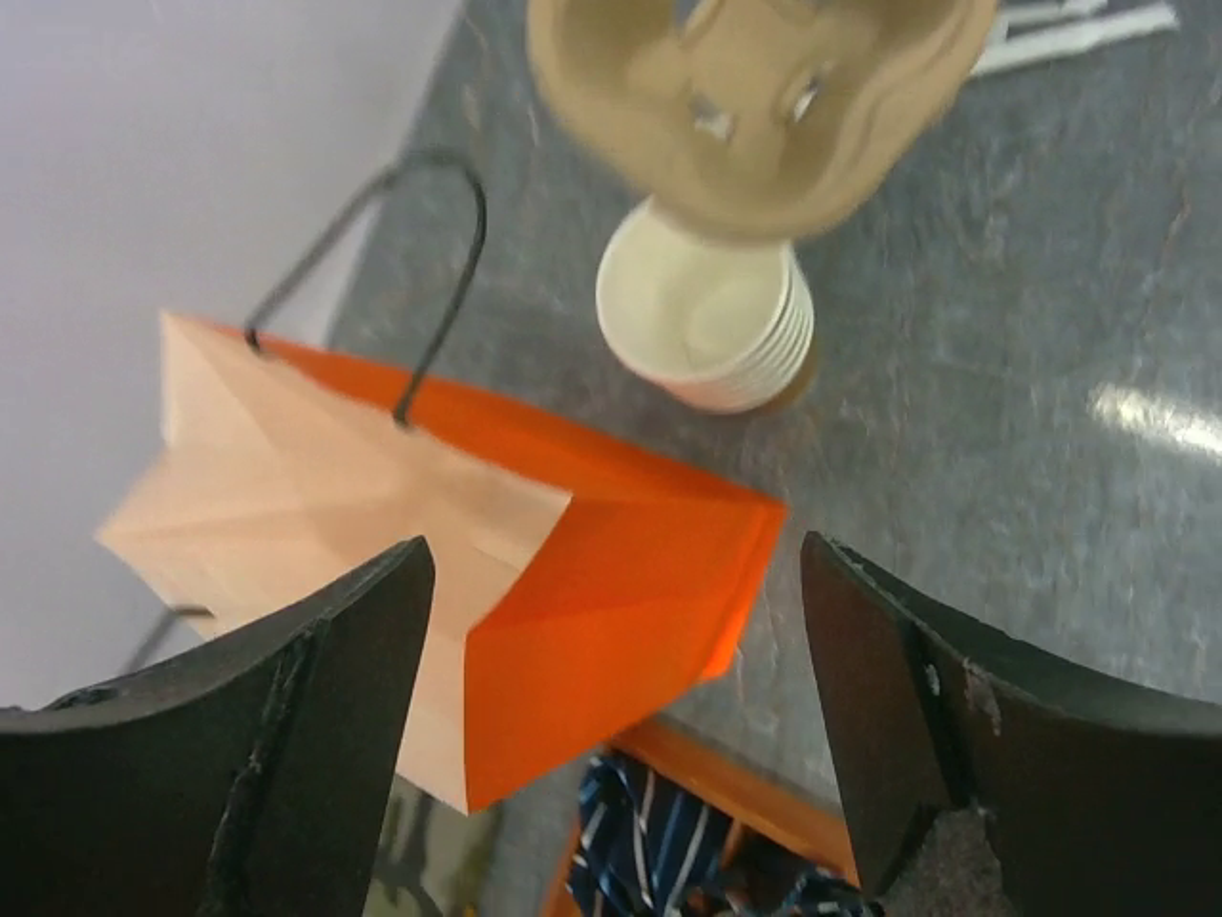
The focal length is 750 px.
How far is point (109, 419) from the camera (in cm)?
52.6
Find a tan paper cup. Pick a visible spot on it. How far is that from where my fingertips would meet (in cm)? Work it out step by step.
Where the fingertips would meet: at (613, 555), depth ≈ 14.9 cm
Tan paper cup: at (711, 319), depth ≈ 39.5 cm
Ahead = object depth - fingertip depth = 39.5 - 14.9 = 24.6 cm
Right of the fingertips ≈ 4.9 cm
Down from the fingertips ≈ -9.3 cm
Total distance = √(ahead² + right² + down²) = √(24.6² + 4.9² + (-9.3)²) = 26.8 cm
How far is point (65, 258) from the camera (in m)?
0.463
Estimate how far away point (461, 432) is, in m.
0.265
